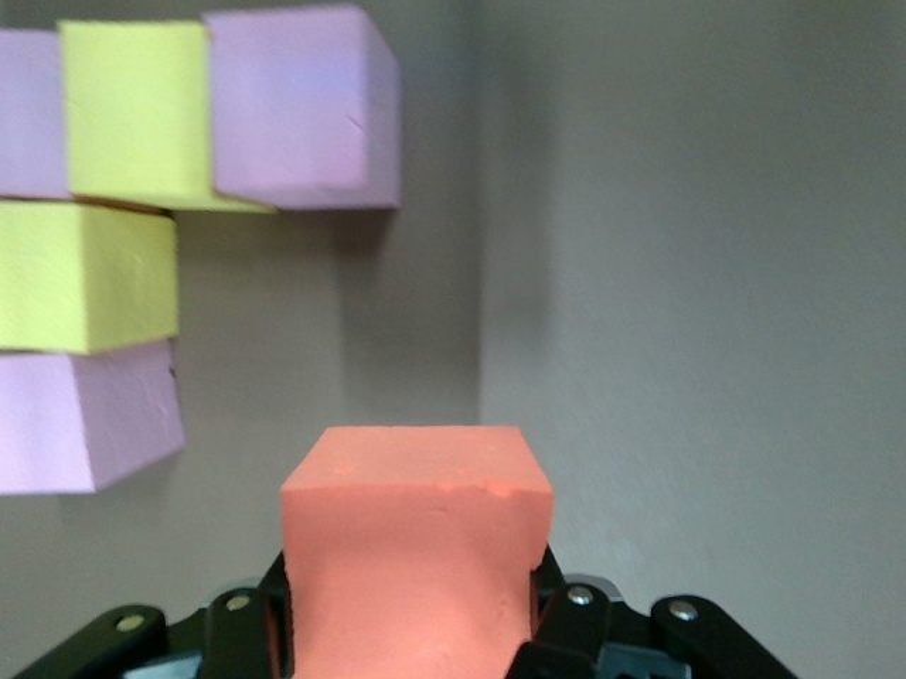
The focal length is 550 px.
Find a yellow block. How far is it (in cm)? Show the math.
Pixel: (87, 269)
Opposite edges: (89, 205), (89, 352)
Apparent size = 352 - 205 = 147 px
Physical size ≈ 6.0 cm
Depth = focal length · physical size / apparent size = 550 · 6.0 / 147 = 22.4 cm
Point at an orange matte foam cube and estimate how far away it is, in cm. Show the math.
Pixel: (416, 526)
Opposite edges: (285, 552), (542, 552)
Apparent size = 542 - 285 = 257 px
Physical size ≈ 5.7 cm
Depth = focal length · physical size / apparent size = 550 · 5.7 / 257 = 12.2 cm
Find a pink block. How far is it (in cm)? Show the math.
Pixel: (87, 420)
Opposite edges: (83, 357), (94, 491)
Apparent size = √((94 - 83)² + (491 - 357)²) = 134 px
Physical size ≈ 5.7 cm
Depth = focal length · physical size / apparent size = 550 · 5.7 / 134 = 23.4 cm
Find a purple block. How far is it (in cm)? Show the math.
Pixel: (33, 137)
Opposite edges: (34, 30), (34, 197)
Apparent size = 197 - 30 = 167 px
Physical size ≈ 6.3 cm
Depth = focal length · physical size / apparent size = 550 · 6.3 / 167 = 20.7 cm
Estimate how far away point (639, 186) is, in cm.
24.6
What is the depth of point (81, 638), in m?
0.10
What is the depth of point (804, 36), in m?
0.23
